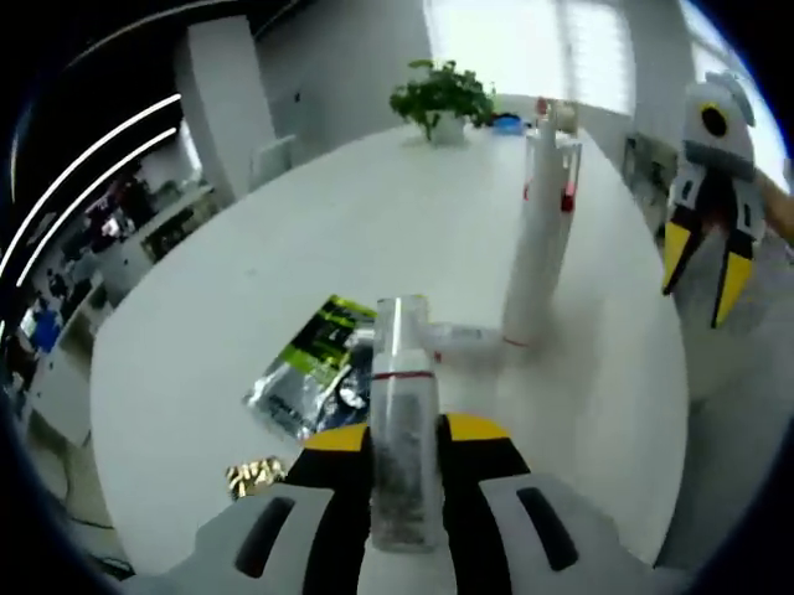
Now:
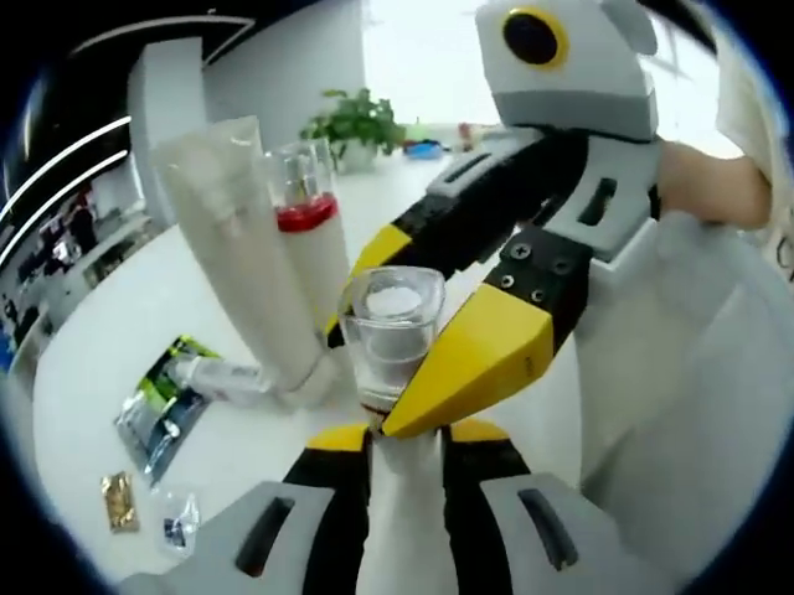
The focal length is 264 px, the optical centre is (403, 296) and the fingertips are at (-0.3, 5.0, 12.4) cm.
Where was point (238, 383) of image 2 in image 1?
[464, 346]
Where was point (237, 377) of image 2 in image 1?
[460, 339]
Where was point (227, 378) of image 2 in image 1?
[448, 341]
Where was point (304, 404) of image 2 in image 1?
[515, 361]
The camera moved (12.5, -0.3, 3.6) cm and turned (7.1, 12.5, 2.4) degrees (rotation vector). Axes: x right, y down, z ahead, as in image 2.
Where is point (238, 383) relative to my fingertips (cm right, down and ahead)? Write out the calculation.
Same point in image 1: (464, 346)
Lens distortion: too large to triangulate
Estimated depth ≈ 15.9 cm
Right of the camera ≈ -12.1 cm
Down from the camera ≈ 6.4 cm
From the fingertips = (right, down, depth) − fingertips = (-12.1, 6.4, 15.9) − (-0.3, 5.0, 12.4) = (-11.8, 1.4, 3.5) cm
If I closed now, would that point be between the fingertips? no
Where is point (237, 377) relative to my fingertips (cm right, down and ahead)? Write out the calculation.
Same point in image 1: (460, 339)
Lens distortion: too large to triangulate
Estimated depth ≈ 16.2 cm
Right of the camera ≈ -12.3 cm
Down from the camera ≈ 6.0 cm
From the fingertips = (right, down, depth) − fingertips = (-12.3, 6.0, 16.2) − (-0.3, 5.0, 12.4) = (-12.0, 1.0, 3.8) cm
If I closed now, would that point be between the fingertips? no
